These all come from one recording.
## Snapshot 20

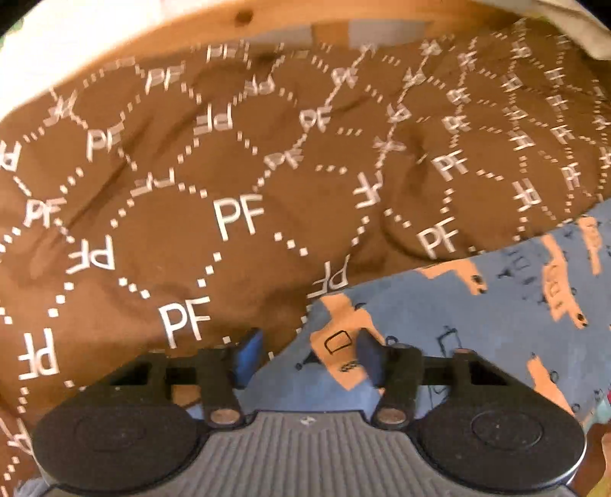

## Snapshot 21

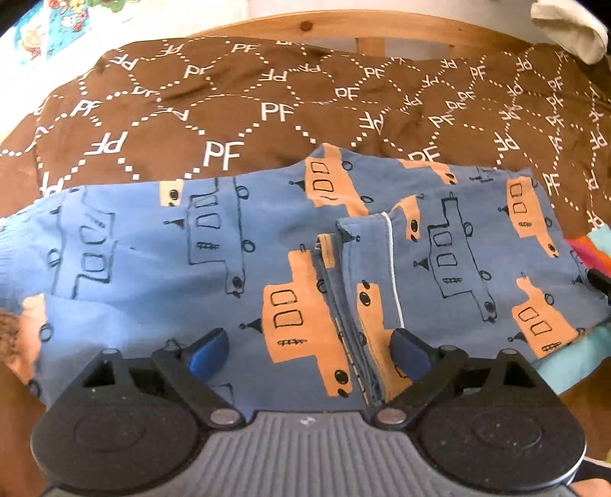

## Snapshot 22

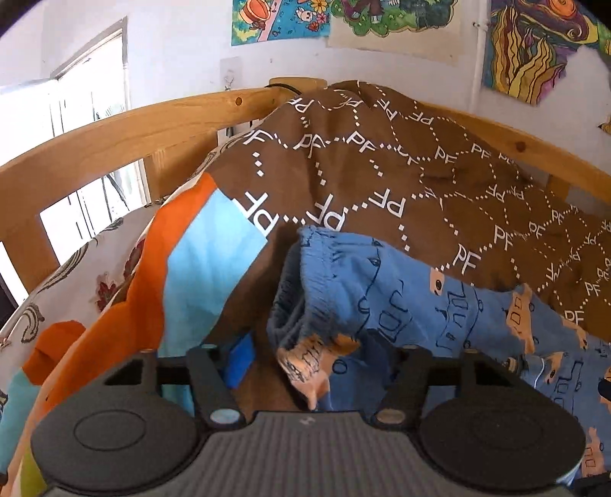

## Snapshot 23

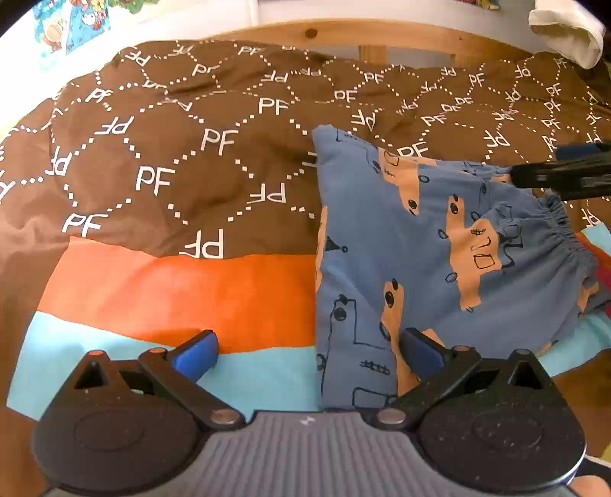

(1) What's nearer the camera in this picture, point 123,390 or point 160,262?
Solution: The closer one is point 123,390.
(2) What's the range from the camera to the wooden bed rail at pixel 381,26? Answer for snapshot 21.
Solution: About 338 mm.
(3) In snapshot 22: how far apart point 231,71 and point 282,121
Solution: approx 461 mm
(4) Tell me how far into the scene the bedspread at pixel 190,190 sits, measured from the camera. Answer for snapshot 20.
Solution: It's about 172 mm away.
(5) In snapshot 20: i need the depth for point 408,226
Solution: Depth: 213 mm.
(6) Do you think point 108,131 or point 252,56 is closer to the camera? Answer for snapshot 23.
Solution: Point 108,131 is nearer.
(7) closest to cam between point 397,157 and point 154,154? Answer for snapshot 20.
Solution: Point 154,154 is closer to the camera.
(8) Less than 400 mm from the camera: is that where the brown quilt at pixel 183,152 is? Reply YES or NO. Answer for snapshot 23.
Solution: YES.
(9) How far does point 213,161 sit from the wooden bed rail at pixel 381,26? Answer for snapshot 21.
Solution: Straight line: 389 mm.
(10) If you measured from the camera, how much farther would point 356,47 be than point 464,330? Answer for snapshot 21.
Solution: 196 mm behind.
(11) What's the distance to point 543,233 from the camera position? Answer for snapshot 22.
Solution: It's roughly 331 mm from the lens.
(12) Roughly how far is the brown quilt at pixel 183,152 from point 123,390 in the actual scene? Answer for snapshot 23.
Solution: approx 217 mm
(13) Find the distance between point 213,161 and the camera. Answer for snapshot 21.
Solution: Roughly 211 mm.
